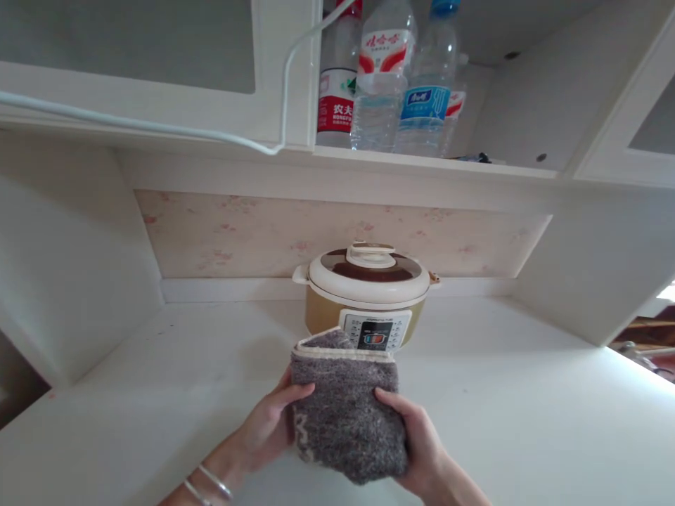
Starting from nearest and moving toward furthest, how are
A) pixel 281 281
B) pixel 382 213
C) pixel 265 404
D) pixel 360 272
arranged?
1. pixel 265 404
2. pixel 360 272
3. pixel 382 213
4. pixel 281 281

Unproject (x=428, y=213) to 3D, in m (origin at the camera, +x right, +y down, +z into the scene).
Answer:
(0.279, -0.159, 0.651)

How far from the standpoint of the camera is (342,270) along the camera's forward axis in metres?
0.427

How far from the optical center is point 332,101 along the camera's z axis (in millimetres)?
293

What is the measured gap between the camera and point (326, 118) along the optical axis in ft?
0.999

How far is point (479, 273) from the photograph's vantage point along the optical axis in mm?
812

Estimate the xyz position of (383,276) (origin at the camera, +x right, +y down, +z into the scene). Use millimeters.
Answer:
(89, 59, 410)

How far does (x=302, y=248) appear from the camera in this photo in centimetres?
65.0

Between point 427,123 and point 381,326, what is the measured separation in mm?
432

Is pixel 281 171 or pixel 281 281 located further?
pixel 281 281

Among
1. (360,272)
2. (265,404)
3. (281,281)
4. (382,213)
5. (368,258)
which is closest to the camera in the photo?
(265,404)

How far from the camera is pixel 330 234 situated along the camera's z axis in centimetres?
63.3

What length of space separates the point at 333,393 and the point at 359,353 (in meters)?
0.070

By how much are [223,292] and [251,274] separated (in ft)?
0.376

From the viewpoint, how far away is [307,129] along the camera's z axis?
9.36 inches

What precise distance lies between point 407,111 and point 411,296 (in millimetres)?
385

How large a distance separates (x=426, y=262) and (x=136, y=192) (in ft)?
2.760

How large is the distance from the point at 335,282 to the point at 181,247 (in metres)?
0.484

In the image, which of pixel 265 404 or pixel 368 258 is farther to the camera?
pixel 368 258

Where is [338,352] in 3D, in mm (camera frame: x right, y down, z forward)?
(2, 193, 321)

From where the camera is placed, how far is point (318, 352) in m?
0.315

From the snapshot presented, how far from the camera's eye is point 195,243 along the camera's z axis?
0.611 m

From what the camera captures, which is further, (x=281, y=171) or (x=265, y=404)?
(x=281, y=171)
